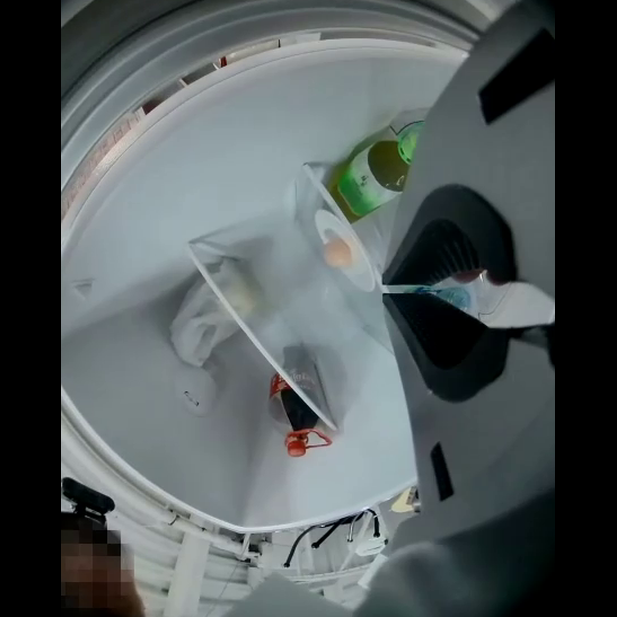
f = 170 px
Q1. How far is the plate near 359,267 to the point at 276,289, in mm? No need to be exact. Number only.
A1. 307

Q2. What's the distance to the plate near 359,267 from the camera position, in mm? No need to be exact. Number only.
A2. 248

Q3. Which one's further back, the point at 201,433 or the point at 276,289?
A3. point at 276,289

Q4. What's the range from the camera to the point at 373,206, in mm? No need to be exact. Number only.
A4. 244

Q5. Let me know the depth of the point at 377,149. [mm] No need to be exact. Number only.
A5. 172

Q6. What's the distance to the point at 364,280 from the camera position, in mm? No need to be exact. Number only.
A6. 253

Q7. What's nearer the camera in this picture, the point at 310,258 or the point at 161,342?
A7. point at 161,342

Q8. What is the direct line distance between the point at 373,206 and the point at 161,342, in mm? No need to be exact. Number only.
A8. 479

